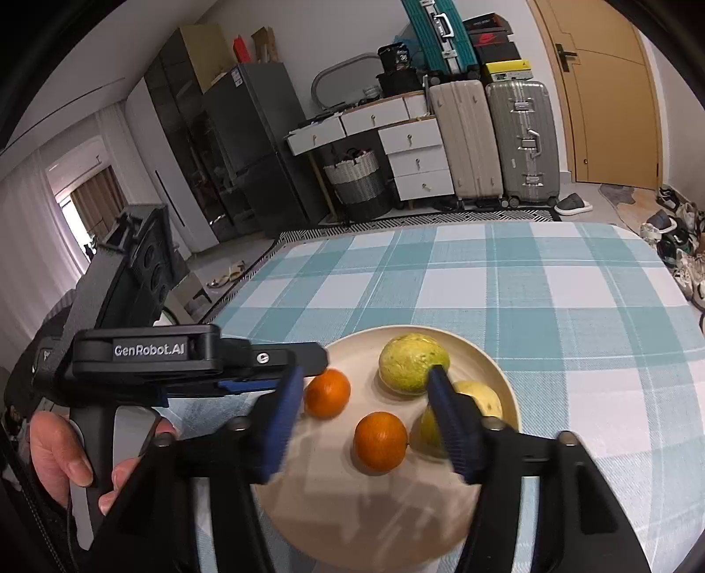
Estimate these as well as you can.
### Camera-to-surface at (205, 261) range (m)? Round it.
2.8 m.

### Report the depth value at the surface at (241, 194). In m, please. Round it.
2.4 m.

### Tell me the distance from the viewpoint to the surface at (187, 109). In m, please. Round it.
1.8 m.

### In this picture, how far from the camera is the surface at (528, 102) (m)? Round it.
1.1 m.

